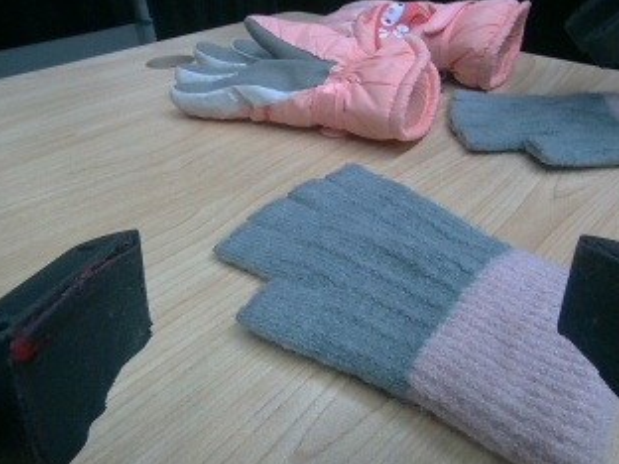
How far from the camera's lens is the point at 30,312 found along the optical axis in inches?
2.38

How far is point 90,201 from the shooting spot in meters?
0.241

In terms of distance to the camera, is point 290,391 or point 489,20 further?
point 489,20

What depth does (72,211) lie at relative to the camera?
0.766ft

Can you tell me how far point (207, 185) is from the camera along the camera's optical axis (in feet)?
0.818

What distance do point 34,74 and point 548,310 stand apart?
0.498 metres

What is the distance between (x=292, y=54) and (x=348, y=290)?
0.685ft

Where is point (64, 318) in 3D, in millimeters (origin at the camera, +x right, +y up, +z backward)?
(-37, -13, -65)

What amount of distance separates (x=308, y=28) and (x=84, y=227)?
0.700ft

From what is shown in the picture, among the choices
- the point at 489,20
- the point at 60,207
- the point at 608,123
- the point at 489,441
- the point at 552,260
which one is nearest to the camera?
the point at 489,441

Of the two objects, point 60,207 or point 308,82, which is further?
point 308,82

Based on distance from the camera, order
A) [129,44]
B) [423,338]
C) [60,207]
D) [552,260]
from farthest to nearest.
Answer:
[129,44], [60,207], [552,260], [423,338]

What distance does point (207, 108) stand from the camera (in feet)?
1.018

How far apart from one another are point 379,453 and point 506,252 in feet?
0.315

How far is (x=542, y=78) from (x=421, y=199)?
250 millimetres

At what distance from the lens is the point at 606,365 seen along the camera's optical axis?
79mm

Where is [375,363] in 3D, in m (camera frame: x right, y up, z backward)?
(0.022, -0.043, -0.140)

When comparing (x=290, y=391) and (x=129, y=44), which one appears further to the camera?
(x=129, y=44)

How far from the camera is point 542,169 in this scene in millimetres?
250

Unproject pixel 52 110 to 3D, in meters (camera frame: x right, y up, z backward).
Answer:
(-0.212, 0.101, -0.355)

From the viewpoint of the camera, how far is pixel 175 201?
23.8 cm

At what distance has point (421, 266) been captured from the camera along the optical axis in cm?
17.4

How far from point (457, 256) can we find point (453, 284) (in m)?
0.018
